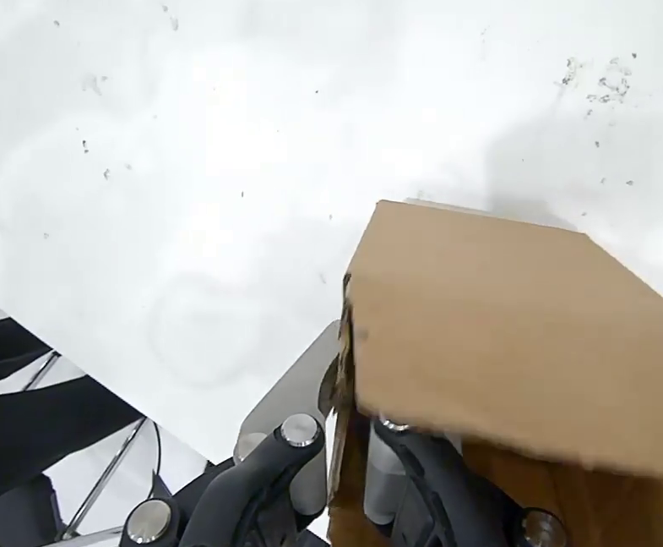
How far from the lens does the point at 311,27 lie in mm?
181

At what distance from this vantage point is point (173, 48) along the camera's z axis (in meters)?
0.209

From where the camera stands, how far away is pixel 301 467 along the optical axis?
7.9 centimetres

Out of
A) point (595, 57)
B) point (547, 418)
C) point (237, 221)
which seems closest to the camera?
point (547, 418)

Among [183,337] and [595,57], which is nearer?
[595,57]

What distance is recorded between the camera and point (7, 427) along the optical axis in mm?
559

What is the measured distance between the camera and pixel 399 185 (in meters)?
0.181

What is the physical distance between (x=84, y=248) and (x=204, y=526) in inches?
9.70

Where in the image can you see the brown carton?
(557, 351)

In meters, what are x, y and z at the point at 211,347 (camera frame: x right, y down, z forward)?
(-0.073, 0.044, 0.244)

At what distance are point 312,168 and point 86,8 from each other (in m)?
0.149

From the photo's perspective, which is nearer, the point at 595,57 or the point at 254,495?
the point at 254,495

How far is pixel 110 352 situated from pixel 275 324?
0.434ft

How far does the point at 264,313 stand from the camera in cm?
22.3

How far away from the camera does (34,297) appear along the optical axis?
29.4 centimetres

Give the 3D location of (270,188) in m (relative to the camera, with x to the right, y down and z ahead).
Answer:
(-0.032, -0.040, 0.205)

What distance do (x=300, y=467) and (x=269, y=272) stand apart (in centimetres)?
14.5

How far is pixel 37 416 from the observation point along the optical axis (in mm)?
596
